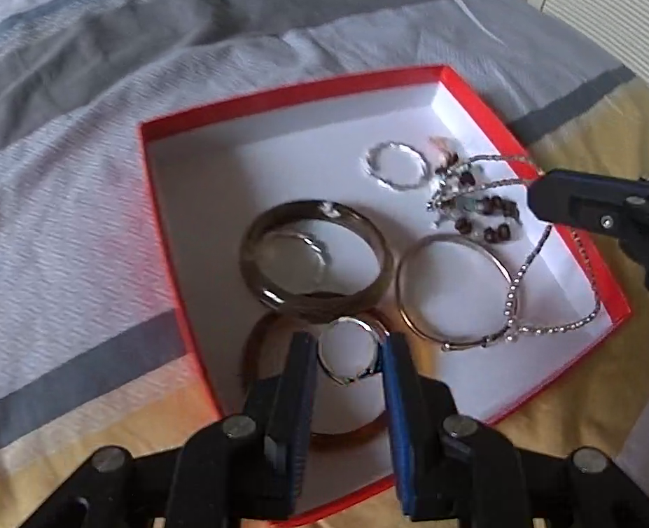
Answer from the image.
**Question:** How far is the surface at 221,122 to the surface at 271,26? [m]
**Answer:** 0.162 metres

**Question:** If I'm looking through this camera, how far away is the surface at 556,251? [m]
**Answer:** 0.230 metres

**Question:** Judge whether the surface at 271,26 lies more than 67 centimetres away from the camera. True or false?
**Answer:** false

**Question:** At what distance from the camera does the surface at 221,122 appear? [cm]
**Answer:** 23.1 centimetres

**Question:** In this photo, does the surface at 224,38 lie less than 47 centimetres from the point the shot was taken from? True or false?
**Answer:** true

